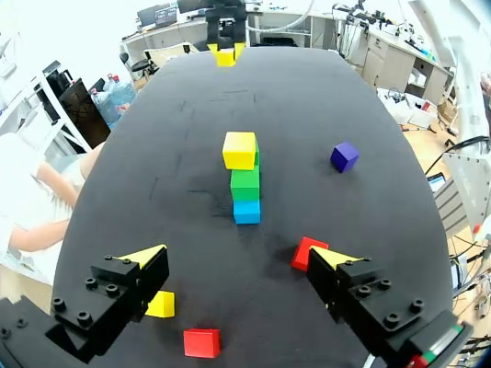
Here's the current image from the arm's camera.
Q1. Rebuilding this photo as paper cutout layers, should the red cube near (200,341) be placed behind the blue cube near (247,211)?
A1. No

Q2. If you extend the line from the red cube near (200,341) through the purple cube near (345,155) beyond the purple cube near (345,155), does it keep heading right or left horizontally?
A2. Right

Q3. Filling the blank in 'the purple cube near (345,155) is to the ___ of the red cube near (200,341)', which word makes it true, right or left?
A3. Right

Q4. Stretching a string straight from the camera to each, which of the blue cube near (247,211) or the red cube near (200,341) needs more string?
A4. The blue cube

